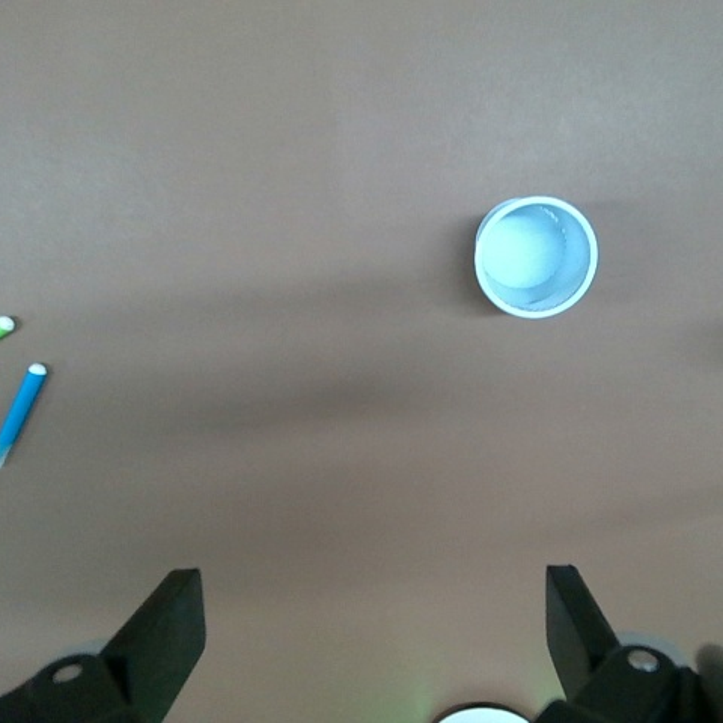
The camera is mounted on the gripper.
Before approaching the blue cup at <535, 256>, how far must I move horizontally and vertically to be lined up?
A. 0.12 m left, 0.11 m up
B. 0.12 m left, 0.11 m down
C. 0.12 m right, 0.11 m up
D. 0.12 m right, 0.11 m down

C. 0.12 m right, 0.11 m up

how much further forward from fingertips to the blue cup at <535, 256>
A. 0.66 m
B. 0.37 m

B. 0.37 m

